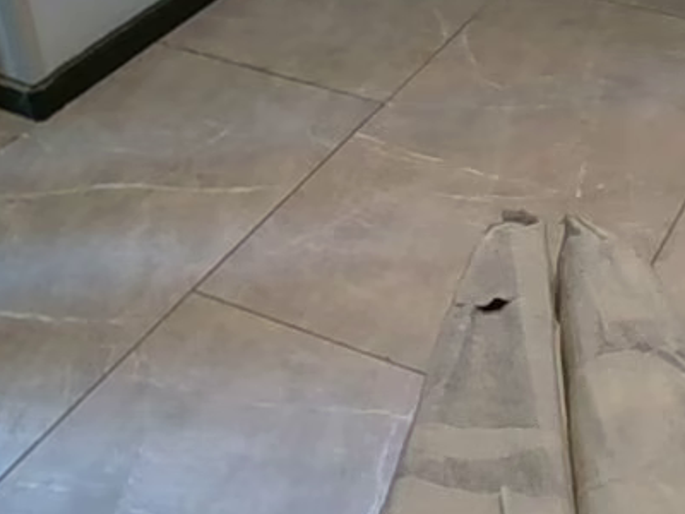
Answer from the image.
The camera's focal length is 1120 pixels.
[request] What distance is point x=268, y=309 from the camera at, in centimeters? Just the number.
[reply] 114.8
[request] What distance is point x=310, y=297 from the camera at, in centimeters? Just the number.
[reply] 116.0
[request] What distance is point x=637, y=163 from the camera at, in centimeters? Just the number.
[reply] 132.8
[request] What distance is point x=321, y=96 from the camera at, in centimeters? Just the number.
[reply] 147.5
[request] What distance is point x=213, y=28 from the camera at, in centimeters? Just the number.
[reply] 163.1
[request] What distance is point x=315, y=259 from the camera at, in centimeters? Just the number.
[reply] 120.5
